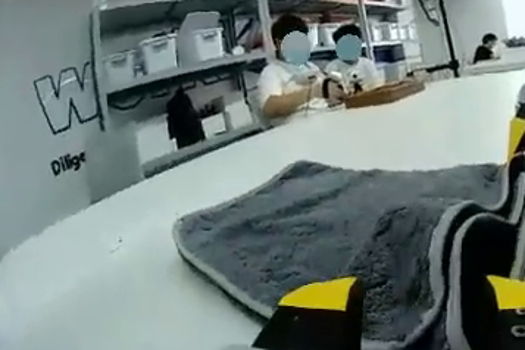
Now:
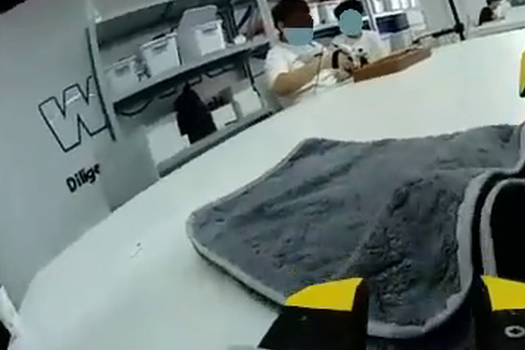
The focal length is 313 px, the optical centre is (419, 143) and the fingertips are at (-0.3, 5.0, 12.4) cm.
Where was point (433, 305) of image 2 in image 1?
[411, 321]
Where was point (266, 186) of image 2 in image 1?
[255, 201]
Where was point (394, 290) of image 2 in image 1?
[378, 309]
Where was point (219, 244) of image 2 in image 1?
[206, 253]
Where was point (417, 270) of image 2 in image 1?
[398, 291]
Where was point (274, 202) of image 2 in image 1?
[262, 218]
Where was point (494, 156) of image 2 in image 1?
[478, 195]
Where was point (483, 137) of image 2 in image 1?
[468, 175]
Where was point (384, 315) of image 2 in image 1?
[368, 333]
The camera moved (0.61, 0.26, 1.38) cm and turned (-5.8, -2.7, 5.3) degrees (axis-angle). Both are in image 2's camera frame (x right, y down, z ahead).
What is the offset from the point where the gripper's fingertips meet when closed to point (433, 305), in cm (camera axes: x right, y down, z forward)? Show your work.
In image 1: (411, 321)
Lens distortion: too large to triangulate
Estimated depth ~ 14.0 cm
Right of the camera ~ 0.7 cm
Down from the camera ~ 8.0 cm
From the fingertips = (right, down, depth) - fingertips = (0.7, 8.0, 14.0) - (-0.3, 5.0, 12.4) = (1.0, 3.0, 1.6) cm
Would the fingertips close on that exact spot? no
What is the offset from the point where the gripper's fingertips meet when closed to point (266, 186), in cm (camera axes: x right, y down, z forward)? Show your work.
In image 1: (255, 201)
Lens distortion: too large to triangulate
Estimated depth ~ 32.9 cm
Right of the camera ~ -17.6 cm
Down from the camera ~ 4.9 cm
From the fingertips = (right, down, depth) - fingertips = (-17.6, 4.9, 32.9) - (-0.3, 5.0, 12.4) = (-17.3, -0.1, 20.5) cm
Would the fingertips close on that exact spot? no
